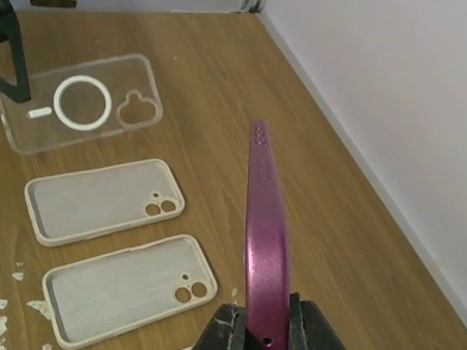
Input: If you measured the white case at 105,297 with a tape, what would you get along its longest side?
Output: around 14.9 cm
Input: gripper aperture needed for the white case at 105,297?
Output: I'd say 7.6 cm.
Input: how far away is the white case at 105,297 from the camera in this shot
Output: It's roughly 42.5 cm from the lens.
